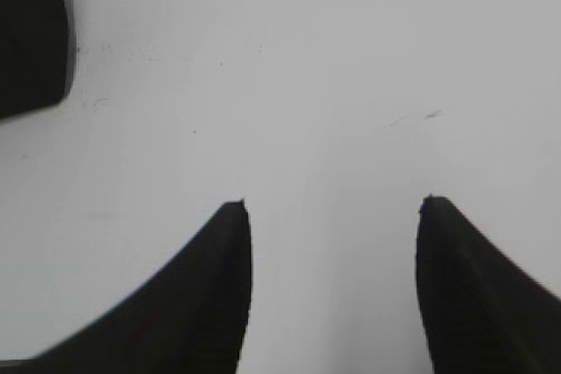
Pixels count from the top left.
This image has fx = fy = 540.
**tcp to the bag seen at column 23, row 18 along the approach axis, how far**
0.273 metres.

